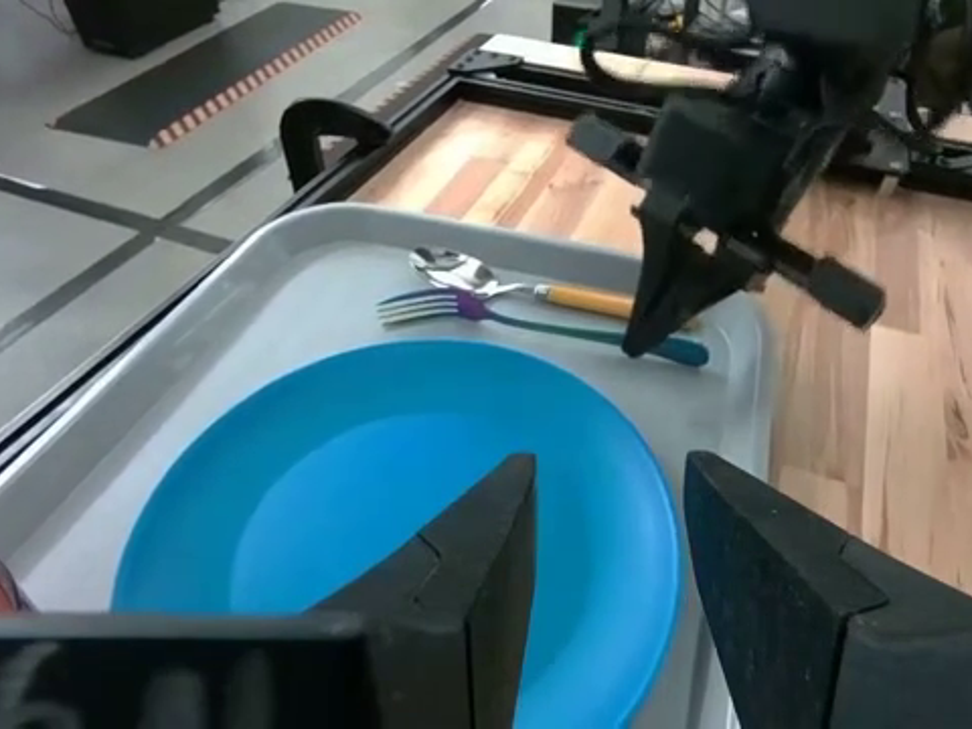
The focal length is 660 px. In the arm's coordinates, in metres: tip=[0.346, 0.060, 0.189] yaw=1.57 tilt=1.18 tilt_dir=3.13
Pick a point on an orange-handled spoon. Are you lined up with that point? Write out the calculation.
Orange-handled spoon: at (523, 290)
Spot straight below the gripper: below the image
Error right in the image ≈ -0.031 m
Error up in the image ≈ 0.297 m
Image right, in the arm's axes = (cos(yaw), sin(yaw)) = (cos(1.57), sin(1.57)) = (0.001, 1.000)
Image up, in the arm's axes = (-sin(yaw), cos(yaw)) = (-1.000, 0.001)
Move = error right · image right + error up · image up = -0.031 · (0.001, 1.000) + 0.297 · (-1.000, 0.001) = (-0.297, -0.031) m
Target = tip + move = (0.346, 0.060) + (-0.297, -0.031) = (0.049, 0.029) m
Length of the move = √((-0.297)² + (-0.031)²) = 0.299 m
Lined up (within 0.02 m)? 0.299 ≥ 0.02, so no
